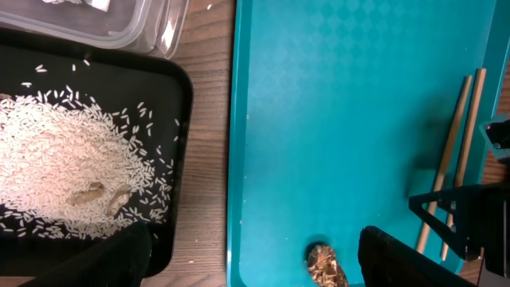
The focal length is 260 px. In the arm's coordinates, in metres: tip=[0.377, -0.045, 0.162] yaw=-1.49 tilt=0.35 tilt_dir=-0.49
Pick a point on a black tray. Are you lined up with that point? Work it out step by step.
Black tray: at (126, 79)
Where the gripper would land: (221, 151)
Offset right in the picture: about -0.084 m
Offset up in the picture: about 0.067 m
Picture right, in the arm's axes = (cos(yaw), sin(yaw)) = (cos(-1.49), sin(-1.49)) = (0.081, -0.997)
Picture up, in the arm's axes = (-sin(yaw), cos(yaw)) = (0.997, 0.081)
Move = offset right * picture right + offset up * picture up = -0.084 * (0.081, -0.997) + 0.067 * (0.997, 0.081) = (0.060, 0.089) m
New position = tip + move = (0.377, -0.045) + (0.060, 0.089) = (0.437, 0.044) m
Distance to move = sqrt(0.060^2 + 0.089^2) = 0.107 m
Lined up (within 0.02 m)? 0.107 >= 0.02, so no
